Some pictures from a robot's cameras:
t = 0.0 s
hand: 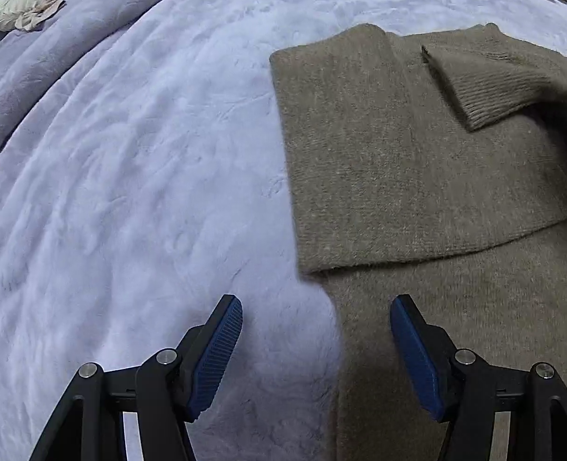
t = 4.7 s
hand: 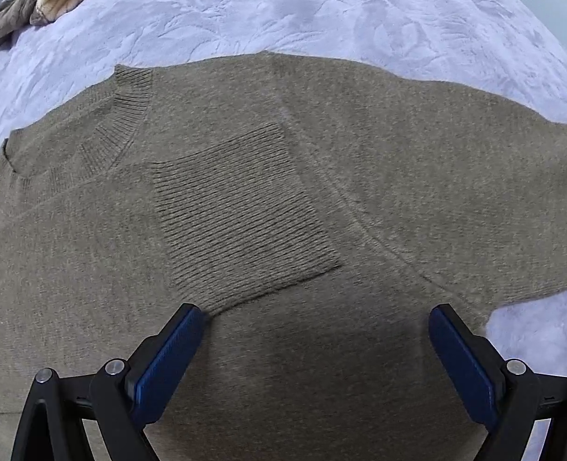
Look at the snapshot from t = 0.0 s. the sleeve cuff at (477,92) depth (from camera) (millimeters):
133
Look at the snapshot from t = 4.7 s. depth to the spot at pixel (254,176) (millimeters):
141
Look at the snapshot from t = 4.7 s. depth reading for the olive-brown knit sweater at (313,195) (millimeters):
137
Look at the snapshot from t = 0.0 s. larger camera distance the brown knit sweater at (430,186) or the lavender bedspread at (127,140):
lavender bedspread
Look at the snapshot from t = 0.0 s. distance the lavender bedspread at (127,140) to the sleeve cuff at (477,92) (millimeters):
241
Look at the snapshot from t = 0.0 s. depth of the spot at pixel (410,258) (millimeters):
119
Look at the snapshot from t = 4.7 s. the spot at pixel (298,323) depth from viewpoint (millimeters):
120
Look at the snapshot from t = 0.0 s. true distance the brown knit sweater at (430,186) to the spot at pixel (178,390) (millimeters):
138
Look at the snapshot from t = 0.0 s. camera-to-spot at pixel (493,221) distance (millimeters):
118
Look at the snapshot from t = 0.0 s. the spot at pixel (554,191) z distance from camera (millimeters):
113
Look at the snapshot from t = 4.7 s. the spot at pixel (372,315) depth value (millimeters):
118
